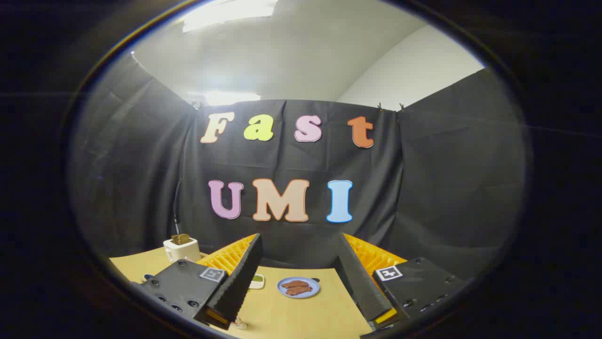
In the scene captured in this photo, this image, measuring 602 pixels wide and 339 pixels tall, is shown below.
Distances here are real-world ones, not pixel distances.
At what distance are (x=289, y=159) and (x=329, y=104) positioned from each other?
0.640 metres

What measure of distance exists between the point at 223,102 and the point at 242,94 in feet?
3.692

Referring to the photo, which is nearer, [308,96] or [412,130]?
[412,130]

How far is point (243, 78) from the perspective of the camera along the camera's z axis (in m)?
1.778

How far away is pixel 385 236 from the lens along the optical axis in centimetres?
89.6

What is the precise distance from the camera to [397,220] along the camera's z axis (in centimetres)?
90.5

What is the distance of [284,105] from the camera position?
1.148 meters

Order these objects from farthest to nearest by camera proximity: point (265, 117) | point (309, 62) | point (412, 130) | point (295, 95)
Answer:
point (295, 95), point (309, 62), point (265, 117), point (412, 130)

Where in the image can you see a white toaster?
(181, 248)

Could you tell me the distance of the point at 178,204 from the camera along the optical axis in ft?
3.413

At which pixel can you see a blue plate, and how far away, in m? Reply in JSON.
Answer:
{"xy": [298, 287], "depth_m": 0.573}

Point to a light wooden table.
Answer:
[301, 315]

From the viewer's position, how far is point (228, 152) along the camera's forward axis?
107.0cm

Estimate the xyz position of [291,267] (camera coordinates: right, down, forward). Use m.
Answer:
(-0.091, 0.733, 0.899)

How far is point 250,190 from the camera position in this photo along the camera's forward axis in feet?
3.272

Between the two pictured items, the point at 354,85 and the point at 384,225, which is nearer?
the point at 384,225

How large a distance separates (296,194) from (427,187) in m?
0.855

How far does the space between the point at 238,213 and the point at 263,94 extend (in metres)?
2.359

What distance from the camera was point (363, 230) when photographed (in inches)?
35.62

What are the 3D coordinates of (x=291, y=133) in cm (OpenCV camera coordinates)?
(-9.4, -35.0, 107.7)
